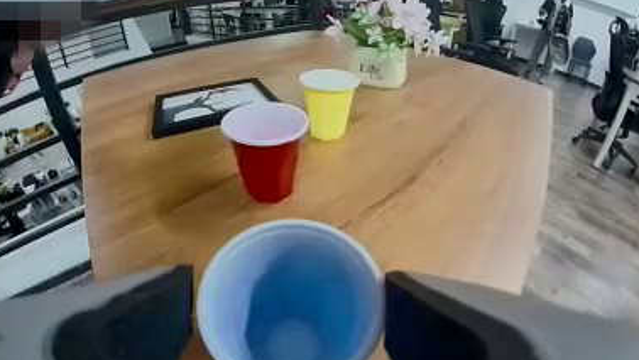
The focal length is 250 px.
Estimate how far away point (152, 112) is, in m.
0.425
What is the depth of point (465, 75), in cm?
58.5
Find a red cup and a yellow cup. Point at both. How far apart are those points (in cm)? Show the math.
Red cup: at (266, 149), depth ≈ 19.2 cm
Yellow cup: at (328, 102), depth ≈ 29.3 cm
Difference in the image plane ≈ 8.5 cm
Depth difference = 29.3 - 19.2 = 10.1 cm
Straight-line distance = sqrt(difference in the image plane^2 + depth difference^2) = sqrt(8.5^2 + 10.1^2) = 13.2 cm
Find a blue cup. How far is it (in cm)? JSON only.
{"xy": [291, 308], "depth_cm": 10.5}
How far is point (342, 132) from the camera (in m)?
0.332
